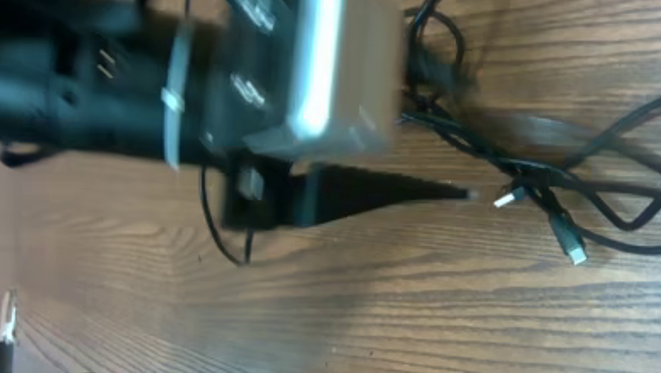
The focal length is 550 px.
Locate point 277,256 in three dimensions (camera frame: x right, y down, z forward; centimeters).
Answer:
(-4.4, 6.0, 47.5)

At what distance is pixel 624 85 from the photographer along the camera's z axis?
0.275 meters

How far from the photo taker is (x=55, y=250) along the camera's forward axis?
2.764ft

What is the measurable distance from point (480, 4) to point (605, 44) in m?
0.089

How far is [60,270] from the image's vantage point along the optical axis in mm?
828

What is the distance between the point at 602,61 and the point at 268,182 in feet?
0.657

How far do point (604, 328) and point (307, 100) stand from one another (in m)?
0.230

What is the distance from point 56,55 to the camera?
0.619 feet

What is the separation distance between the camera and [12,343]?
96.9cm

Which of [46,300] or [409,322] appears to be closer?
[409,322]

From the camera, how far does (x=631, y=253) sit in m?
0.267

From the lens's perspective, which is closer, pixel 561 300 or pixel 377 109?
pixel 377 109

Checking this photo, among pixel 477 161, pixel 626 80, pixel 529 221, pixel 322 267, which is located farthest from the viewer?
pixel 322 267

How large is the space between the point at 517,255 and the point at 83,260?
0.629 m

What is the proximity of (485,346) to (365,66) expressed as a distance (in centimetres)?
23.9

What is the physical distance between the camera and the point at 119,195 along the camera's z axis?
70.0cm

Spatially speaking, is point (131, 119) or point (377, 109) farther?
point (131, 119)

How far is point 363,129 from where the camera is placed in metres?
0.145

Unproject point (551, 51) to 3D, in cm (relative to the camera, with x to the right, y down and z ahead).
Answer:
(12.8, -7.8, 30.7)

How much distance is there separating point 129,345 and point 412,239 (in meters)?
0.434

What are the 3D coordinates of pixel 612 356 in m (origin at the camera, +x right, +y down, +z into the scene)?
(0.148, 0.090, 0.270)

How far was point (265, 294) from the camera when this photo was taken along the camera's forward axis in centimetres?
48.3

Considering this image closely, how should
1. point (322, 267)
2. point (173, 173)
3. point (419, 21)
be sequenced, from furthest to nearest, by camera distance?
point (173, 173), point (322, 267), point (419, 21)
